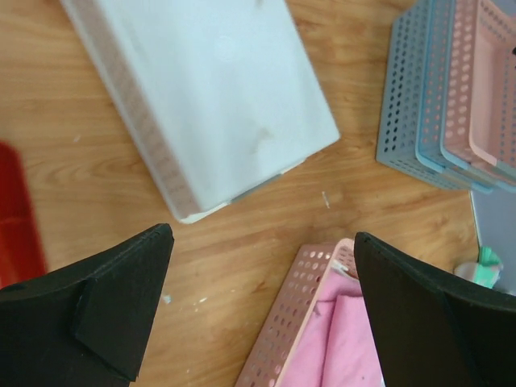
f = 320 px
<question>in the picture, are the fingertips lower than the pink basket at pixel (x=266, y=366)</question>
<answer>no</answer>
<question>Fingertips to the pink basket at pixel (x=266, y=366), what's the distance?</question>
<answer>approximately 0.255 m</answer>
